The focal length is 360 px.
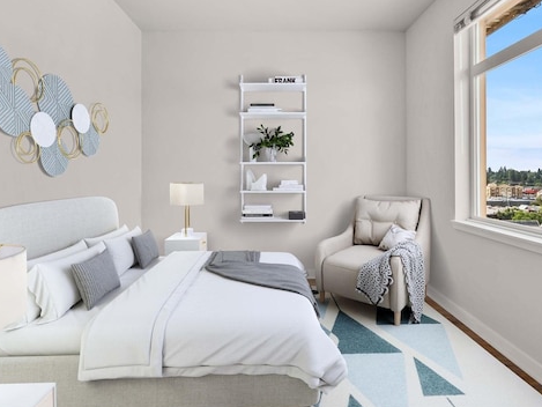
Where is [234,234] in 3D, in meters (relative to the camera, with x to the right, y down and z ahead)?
(-0.43, 0.35, 4.25)

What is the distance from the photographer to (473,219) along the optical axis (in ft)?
9.93

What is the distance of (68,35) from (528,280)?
11.8 ft

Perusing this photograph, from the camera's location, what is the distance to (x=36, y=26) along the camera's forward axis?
7.69 ft

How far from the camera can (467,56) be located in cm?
297

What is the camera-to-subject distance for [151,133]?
13.7ft

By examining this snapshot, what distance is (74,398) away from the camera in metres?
1.84

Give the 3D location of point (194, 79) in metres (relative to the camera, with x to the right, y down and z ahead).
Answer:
(-0.88, -1.44, 4.14)

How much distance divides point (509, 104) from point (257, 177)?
2.57 m

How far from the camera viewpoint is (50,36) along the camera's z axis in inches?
97.4

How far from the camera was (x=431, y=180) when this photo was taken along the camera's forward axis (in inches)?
140

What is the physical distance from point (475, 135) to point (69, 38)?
330cm

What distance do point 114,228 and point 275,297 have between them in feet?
6.13

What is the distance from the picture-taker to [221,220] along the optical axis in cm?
424

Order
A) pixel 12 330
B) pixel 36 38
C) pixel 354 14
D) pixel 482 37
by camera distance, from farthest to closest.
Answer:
pixel 354 14 > pixel 482 37 > pixel 36 38 > pixel 12 330

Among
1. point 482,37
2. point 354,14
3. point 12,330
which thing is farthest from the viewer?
point 354,14

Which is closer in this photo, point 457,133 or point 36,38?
point 36,38

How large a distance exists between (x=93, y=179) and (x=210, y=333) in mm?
1943

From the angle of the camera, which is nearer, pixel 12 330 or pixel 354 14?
pixel 12 330

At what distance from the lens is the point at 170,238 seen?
3.61m

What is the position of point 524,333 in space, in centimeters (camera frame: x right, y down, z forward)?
(160, 82, 228)

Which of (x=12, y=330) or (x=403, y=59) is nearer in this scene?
(x=12, y=330)

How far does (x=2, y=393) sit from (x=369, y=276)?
240 centimetres
